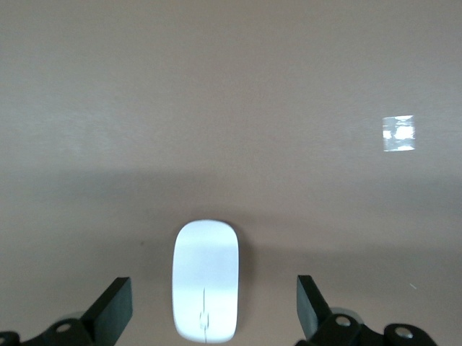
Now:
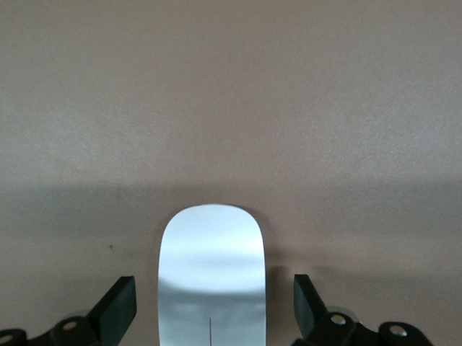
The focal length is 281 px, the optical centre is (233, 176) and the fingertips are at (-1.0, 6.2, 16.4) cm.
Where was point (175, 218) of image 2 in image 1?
[184, 228]
